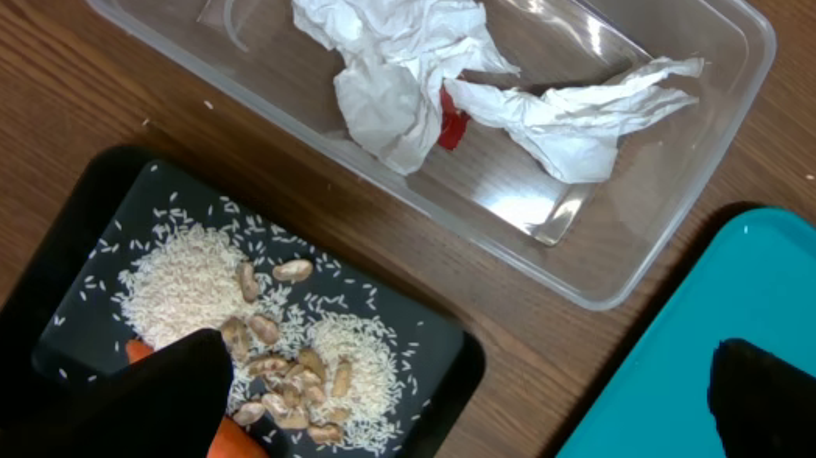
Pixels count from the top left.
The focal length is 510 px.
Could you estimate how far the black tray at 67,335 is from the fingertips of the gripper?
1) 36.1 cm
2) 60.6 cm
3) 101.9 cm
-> 1) 36.1 cm
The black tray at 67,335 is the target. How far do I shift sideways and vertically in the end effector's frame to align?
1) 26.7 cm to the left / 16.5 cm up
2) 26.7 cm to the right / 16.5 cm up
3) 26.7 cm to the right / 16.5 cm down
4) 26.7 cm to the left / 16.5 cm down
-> 4) 26.7 cm to the left / 16.5 cm down
